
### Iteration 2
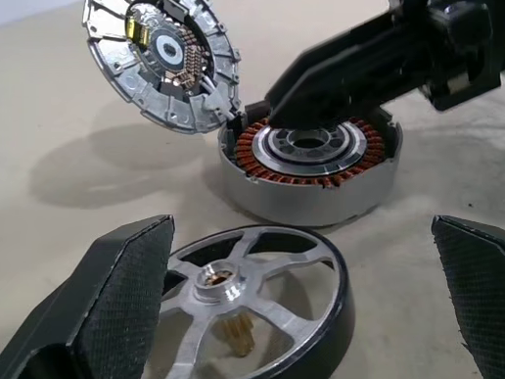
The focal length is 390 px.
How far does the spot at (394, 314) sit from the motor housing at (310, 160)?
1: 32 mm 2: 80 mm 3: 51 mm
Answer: 2: 80 mm
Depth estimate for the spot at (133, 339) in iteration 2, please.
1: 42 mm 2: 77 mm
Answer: 2: 77 mm

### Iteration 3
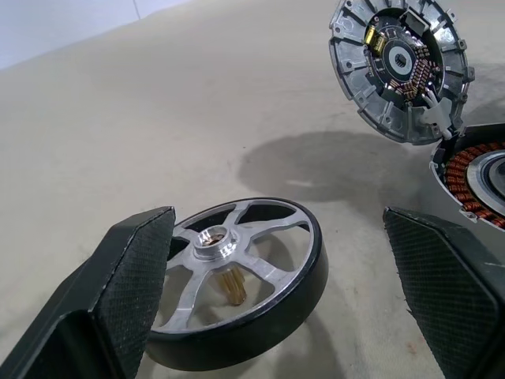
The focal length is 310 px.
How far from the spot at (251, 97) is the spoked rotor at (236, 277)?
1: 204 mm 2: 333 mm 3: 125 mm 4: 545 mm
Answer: 1: 204 mm

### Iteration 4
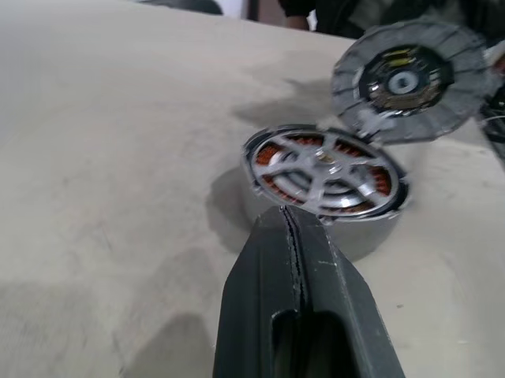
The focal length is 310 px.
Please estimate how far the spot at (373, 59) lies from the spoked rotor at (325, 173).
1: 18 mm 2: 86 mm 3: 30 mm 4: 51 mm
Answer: 2: 86 mm
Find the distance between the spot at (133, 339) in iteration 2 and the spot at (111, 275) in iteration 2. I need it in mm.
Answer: 17 mm
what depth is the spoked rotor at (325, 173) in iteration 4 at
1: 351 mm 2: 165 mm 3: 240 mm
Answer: 2: 165 mm
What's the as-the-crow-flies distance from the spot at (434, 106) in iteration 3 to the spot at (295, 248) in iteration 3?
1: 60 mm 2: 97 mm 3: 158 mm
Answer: 2: 97 mm
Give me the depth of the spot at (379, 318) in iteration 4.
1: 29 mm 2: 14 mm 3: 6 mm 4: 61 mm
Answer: 4: 61 mm
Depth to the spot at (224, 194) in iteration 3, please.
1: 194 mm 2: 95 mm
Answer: 1: 194 mm
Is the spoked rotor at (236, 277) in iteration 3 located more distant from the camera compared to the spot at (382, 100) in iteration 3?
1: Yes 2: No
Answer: 2: No
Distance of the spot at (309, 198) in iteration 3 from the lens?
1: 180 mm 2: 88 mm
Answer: 1: 180 mm
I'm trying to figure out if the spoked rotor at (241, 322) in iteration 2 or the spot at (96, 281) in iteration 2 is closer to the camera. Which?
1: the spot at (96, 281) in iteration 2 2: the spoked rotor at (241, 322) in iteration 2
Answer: 1: the spot at (96, 281) in iteration 2
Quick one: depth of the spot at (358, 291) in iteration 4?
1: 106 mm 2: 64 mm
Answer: 2: 64 mm
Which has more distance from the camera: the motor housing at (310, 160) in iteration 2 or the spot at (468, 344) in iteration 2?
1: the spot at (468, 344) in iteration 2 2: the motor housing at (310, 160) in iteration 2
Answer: 2: the motor housing at (310, 160) in iteration 2
